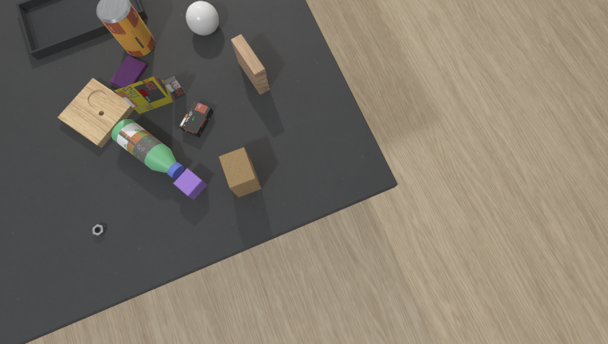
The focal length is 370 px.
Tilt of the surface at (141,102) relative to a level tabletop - 90°
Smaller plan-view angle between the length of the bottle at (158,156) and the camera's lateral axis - 37°
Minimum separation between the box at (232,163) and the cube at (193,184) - 4.9 centimeters
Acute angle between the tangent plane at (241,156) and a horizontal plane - 0°
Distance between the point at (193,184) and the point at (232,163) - 9.7 centimeters
